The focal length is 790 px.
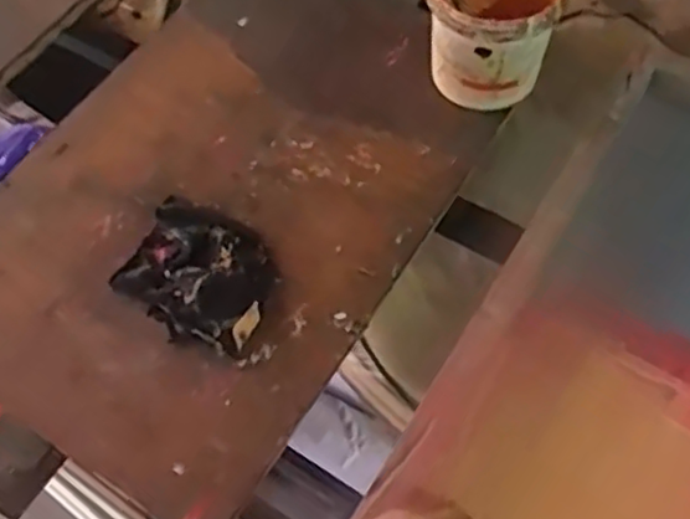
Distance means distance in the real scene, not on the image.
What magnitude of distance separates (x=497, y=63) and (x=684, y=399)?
34.8 cm

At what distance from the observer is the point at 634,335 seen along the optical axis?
0.688 metres

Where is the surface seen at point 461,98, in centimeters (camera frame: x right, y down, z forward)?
(12.0, -16.6, 82.2)

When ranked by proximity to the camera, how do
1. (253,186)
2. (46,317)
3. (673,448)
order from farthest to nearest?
(253,186), (46,317), (673,448)

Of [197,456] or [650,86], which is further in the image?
[650,86]

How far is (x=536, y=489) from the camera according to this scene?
0.631 meters

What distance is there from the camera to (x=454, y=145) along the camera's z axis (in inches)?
31.43

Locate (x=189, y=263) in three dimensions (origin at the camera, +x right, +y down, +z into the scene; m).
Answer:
(-0.142, 0.004, 0.716)

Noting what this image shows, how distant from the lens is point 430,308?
4.109 feet

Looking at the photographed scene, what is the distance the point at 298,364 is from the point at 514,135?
0.970 meters

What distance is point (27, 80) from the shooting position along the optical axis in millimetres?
1765

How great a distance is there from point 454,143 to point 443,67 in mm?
80

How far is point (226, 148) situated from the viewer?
0.817 metres

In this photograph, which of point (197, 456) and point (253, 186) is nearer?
point (197, 456)

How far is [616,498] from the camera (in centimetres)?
63.1

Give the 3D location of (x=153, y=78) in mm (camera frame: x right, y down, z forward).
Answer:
(-207, -195, 843)

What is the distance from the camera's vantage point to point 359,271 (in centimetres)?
73.8

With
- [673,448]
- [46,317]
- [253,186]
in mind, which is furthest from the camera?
[253,186]

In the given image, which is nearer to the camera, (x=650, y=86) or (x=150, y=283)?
(x=150, y=283)

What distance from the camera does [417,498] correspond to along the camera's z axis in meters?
0.593

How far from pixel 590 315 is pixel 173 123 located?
0.452 meters

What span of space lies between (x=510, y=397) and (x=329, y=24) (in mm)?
503

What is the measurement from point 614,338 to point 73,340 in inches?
18.37
